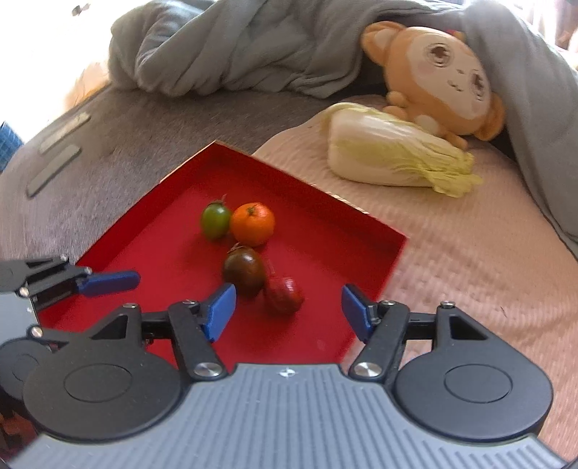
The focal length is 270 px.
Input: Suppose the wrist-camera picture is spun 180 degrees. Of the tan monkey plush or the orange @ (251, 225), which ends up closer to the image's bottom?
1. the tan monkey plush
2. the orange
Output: 1.
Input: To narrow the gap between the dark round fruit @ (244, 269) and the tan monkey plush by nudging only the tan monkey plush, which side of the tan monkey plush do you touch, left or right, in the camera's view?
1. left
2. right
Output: 2.
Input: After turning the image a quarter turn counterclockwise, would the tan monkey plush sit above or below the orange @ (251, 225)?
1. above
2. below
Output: 1.
